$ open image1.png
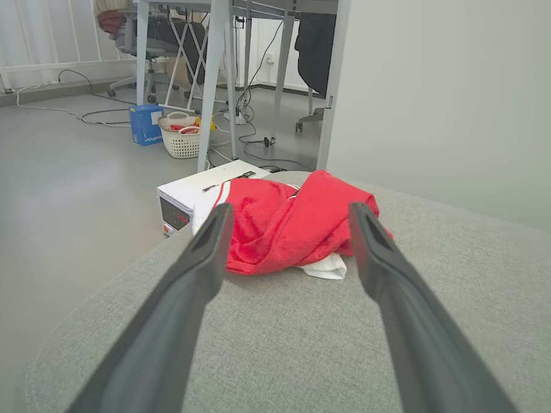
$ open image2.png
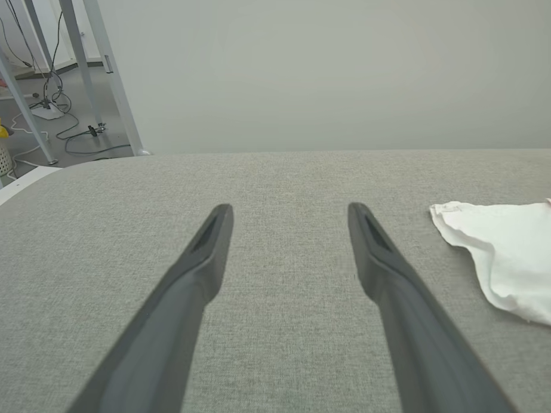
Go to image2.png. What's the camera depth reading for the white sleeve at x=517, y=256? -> 213 mm
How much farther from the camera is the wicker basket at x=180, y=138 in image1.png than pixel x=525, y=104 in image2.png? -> 857 mm
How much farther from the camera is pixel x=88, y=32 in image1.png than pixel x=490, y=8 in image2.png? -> 1943 mm
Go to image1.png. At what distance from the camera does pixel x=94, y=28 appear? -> 2422 mm
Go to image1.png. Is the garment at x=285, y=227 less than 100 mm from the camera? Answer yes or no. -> No
